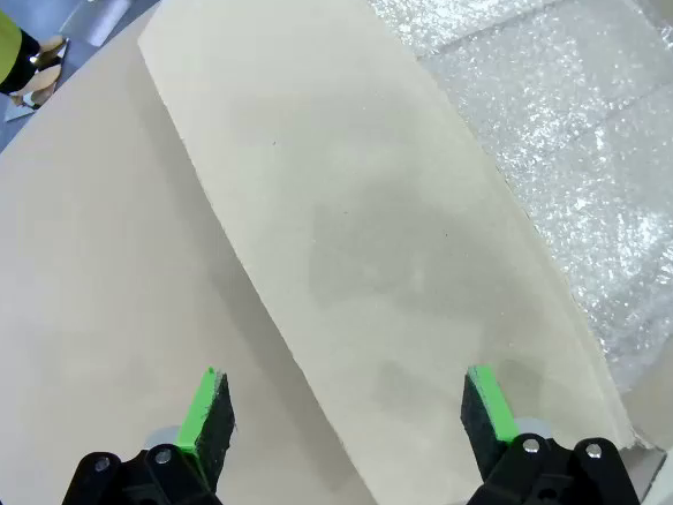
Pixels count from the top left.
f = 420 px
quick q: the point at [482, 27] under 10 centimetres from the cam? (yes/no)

no

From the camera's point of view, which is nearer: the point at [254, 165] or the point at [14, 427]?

the point at [254, 165]

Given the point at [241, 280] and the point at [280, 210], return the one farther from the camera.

the point at [241, 280]

